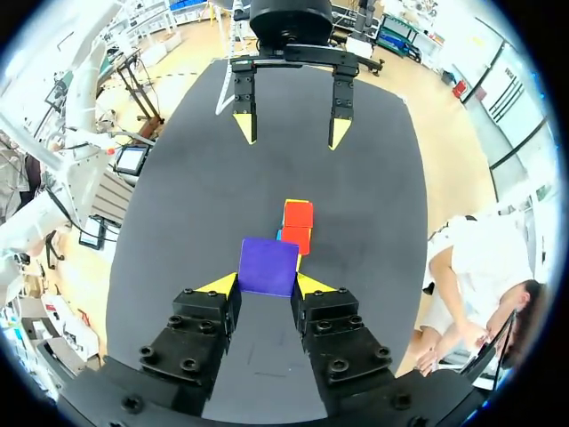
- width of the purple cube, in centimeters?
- about 2.8 centimeters
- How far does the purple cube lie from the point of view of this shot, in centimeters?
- about 9.3 centimeters
